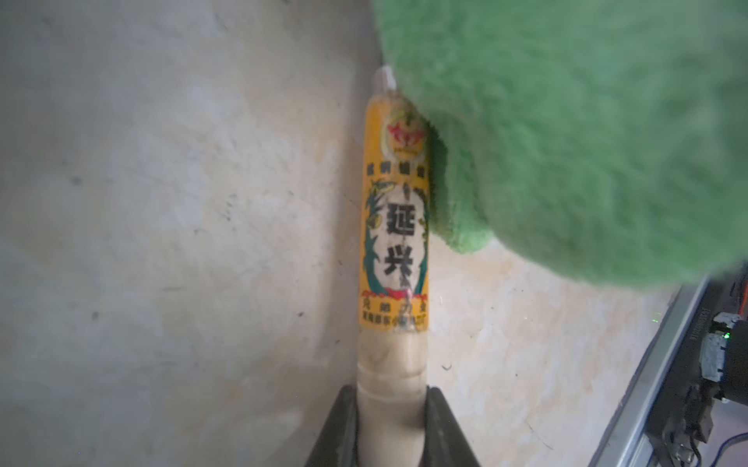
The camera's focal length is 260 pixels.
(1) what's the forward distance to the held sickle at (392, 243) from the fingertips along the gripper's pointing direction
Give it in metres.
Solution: 0.005 m
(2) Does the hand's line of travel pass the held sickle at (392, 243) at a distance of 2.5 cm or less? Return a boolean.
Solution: False
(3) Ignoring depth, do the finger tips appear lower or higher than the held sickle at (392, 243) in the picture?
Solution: Lower
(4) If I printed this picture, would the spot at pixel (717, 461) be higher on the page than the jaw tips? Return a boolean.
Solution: False
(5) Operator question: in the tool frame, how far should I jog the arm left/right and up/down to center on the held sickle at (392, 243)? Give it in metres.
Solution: Right 0.003 m and up 0.055 m
